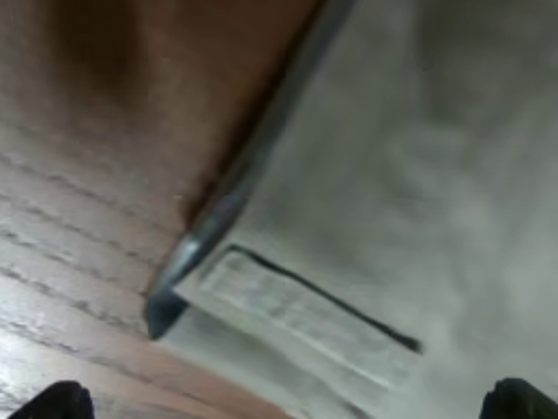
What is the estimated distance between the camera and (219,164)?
0.145 meters

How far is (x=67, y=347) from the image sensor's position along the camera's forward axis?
0.499 ft

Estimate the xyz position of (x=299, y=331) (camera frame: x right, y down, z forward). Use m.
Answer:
(0.004, 0.024, 0.137)

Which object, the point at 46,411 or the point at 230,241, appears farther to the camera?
the point at 230,241

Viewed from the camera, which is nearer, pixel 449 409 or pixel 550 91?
pixel 550 91

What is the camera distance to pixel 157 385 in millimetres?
162

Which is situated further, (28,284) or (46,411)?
(28,284)

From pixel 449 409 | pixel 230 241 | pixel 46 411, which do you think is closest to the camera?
pixel 46 411

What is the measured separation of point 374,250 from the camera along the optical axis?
0.453 feet

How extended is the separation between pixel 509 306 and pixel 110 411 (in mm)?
94

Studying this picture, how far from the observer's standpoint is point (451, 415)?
6.50 inches

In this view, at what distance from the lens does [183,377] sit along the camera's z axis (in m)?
0.162

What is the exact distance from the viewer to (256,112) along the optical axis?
14.3 cm

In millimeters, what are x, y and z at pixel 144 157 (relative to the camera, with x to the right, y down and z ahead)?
(-27, -11, 141)

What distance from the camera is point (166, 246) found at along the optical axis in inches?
5.87

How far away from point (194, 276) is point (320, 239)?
25 mm

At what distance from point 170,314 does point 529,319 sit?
83 mm

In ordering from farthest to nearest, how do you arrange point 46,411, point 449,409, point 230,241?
point 449,409 > point 230,241 > point 46,411

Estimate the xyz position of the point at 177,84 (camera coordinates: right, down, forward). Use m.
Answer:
(-0.020, -0.025, 0.137)

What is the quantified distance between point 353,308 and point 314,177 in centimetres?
2.8

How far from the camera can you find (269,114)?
5.40 inches

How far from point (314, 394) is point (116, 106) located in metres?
0.075

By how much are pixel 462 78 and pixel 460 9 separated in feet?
0.044
